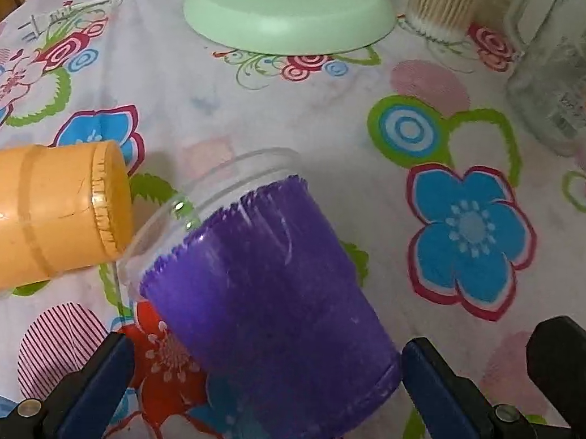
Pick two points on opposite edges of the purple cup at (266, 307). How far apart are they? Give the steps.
Physical size ≈ 5.8 cm
Endpoints: (186, 348), (352, 264)
Size in the image = √((352 − 186)² + (348 − 264)²) = 186 px
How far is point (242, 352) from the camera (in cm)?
9.4
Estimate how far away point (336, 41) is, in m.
0.209
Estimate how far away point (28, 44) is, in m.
0.248
